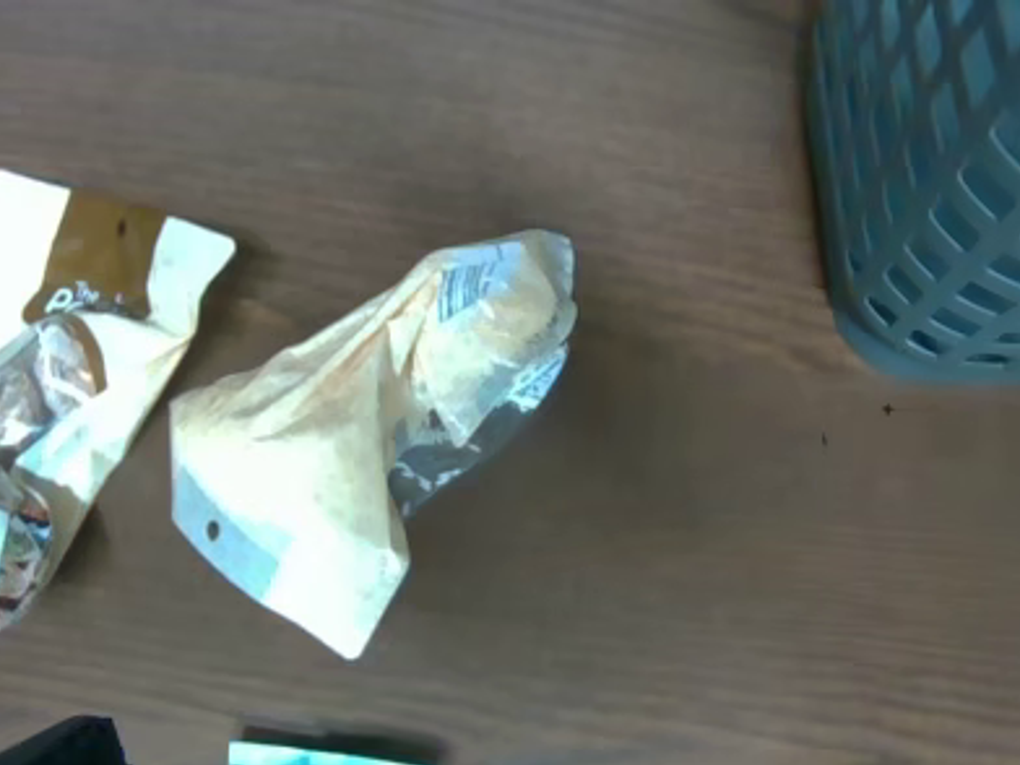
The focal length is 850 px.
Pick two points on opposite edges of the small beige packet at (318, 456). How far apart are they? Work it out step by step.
Actual size ≈ 17.0 cm
Endpoints: (231, 578), (469, 246)
Size in the image = √((469 − 231)² + (578 − 246)²) = 408 px
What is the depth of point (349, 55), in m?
0.448
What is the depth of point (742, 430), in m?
0.399
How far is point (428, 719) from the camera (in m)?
0.345
